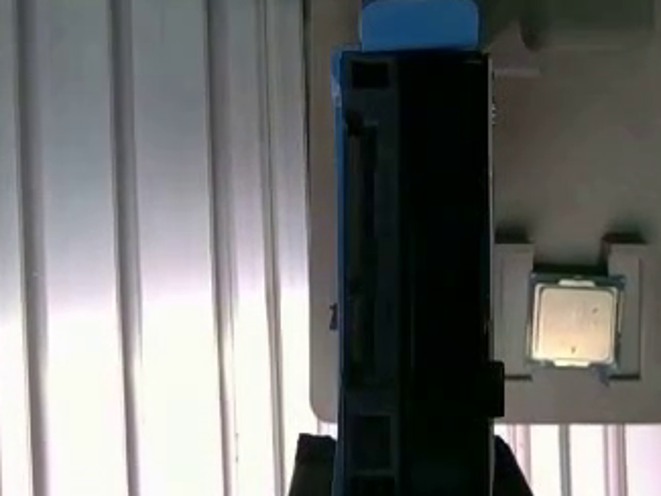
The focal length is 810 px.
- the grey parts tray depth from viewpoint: 32.6 cm
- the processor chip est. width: 3.4 cm
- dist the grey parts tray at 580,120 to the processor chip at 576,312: 7.6 cm
